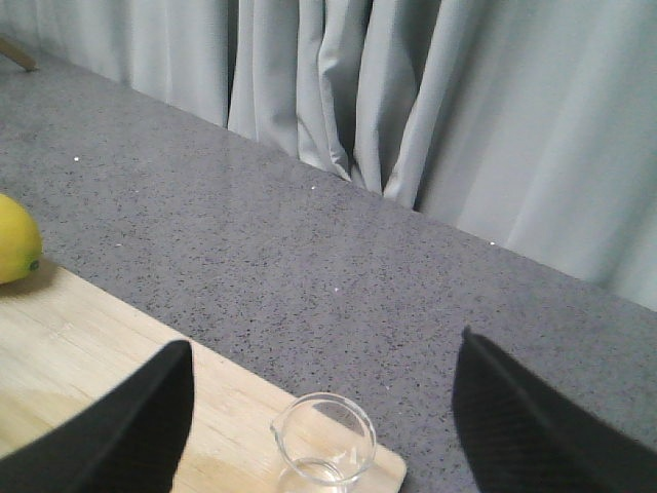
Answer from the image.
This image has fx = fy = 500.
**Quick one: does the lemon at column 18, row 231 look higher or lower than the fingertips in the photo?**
The lemon at column 18, row 231 is higher in the photo.

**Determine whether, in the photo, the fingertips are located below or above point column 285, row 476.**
The fingertips appear above point column 285, row 476 in the photo.

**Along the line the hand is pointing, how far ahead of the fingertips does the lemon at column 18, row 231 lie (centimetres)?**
Only counting the approach direction, the lemon at column 18, row 231 is forward of the fingertip plane by 23.4 centimetres.

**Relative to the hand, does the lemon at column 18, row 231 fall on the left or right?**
To line up with the lemon at column 18, row 231, the gripper must shift left.

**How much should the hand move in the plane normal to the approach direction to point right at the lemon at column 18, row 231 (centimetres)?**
The alignment correction needed for the lemon at column 18, row 231 in the gripper frame is 21.4 centimetres to the left and 5.0 centimetres down.

